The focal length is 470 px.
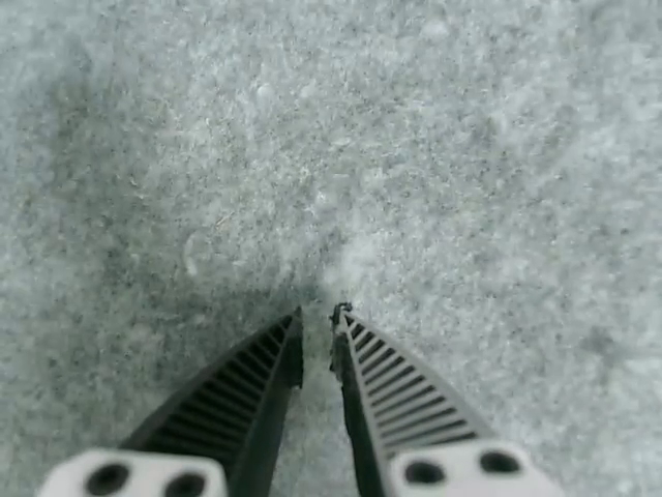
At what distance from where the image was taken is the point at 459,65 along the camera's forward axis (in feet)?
0.432

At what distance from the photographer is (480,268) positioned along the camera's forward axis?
5.02 inches

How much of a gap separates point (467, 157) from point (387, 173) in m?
0.022

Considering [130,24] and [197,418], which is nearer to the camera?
[197,418]

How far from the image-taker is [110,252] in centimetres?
14.3

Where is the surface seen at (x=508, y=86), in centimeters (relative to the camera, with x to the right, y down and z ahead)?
(4.9, -4.4, 12.9)

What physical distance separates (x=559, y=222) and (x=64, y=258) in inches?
5.71

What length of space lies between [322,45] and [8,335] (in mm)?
130

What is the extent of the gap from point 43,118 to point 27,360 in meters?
0.076

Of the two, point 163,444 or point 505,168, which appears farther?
point 505,168

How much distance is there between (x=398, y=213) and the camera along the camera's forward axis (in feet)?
0.431

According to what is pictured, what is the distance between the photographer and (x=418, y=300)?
0.426ft

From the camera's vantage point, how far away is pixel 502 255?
5.00 inches

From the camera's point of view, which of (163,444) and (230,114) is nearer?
(163,444)

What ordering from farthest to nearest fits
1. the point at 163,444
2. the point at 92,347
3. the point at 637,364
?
the point at 92,347 → the point at 637,364 → the point at 163,444

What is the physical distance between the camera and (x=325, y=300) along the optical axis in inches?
5.24

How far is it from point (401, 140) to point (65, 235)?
107mm

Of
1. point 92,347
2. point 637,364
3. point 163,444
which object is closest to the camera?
point 163,444

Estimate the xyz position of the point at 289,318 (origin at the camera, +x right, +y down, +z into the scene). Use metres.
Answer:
(-0.011, 0.019, 0.125)

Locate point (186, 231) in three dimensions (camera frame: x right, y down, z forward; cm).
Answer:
(-4.3, -0.5, 13.9)

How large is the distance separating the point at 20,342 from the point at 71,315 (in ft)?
0.061

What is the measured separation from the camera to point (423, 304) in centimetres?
12.9

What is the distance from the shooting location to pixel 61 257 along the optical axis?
5.72 inches
